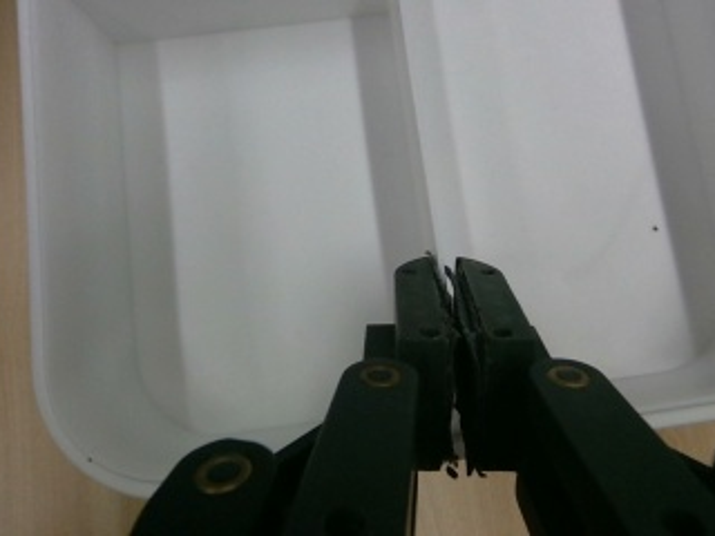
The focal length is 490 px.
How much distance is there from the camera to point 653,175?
0.604 ft

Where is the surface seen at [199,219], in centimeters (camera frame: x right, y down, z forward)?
(-6.3, -1.9, 20.1)

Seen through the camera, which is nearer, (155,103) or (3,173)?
(155,103)

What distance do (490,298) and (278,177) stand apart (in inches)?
5.22

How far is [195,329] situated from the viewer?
0.627 feet

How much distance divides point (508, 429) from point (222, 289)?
140mm

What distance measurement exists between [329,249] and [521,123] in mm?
93

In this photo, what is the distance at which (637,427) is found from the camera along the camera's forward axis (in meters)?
0.058

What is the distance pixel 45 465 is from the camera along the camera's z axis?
256 millimetres

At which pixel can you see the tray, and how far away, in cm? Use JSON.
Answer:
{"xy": [242, 168], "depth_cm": 20.3}

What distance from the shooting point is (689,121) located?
0.176 meters

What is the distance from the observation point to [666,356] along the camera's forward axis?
0.171 meters

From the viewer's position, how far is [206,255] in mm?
198

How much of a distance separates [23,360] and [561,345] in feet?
0.867

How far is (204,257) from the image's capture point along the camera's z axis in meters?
0.197

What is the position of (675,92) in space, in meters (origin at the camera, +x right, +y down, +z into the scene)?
(0.124, -0.069, 0.178)

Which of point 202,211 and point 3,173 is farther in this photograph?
point 3,173

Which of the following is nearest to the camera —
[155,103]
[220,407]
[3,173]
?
[220,407]
